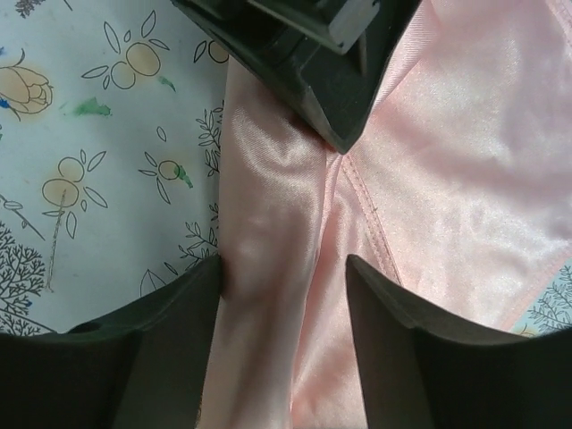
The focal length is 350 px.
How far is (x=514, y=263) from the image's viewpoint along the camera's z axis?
0.20m

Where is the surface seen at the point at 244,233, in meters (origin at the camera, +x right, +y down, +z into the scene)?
(-0.018, 0.006, 0.149)

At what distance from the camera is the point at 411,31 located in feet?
0.52

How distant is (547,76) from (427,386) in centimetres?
19.3

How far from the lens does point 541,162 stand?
0.19 m

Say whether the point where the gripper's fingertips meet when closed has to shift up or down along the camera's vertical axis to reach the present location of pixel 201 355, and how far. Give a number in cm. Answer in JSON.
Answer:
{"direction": "down", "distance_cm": 2.6}

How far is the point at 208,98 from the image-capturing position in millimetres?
143

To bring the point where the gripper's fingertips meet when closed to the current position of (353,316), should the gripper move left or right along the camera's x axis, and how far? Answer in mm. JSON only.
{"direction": "right", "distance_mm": 27}

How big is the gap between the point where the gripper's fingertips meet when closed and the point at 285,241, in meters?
0.009

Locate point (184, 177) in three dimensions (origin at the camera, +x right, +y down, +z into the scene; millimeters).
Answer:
(-42, -17, 147)

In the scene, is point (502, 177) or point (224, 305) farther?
point (502, 177)

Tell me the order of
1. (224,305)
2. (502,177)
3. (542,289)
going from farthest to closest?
(542,289)
(502,177)
(224,305)

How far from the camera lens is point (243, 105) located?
5.42 inches

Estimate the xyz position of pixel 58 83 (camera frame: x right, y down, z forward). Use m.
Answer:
(-0.085, -0.050, 0.129)

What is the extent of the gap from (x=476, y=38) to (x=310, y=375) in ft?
0.61

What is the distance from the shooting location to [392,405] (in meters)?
0.08

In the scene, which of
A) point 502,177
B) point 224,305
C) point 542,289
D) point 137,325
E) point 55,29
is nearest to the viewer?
point 137,325

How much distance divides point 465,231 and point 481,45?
93mm

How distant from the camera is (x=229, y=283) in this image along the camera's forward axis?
0.511 ft

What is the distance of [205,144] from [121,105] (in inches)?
1.35

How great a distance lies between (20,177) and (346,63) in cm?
12.6

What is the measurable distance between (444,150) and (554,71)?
0.247ft

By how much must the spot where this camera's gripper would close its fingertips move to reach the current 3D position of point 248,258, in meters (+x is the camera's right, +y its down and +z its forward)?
(-0.015, -0.002, 0.003)

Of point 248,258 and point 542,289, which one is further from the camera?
point 542,289

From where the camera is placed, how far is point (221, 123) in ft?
0.48

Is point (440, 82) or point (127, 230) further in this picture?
point (440, 82)

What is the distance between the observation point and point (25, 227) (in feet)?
0.44
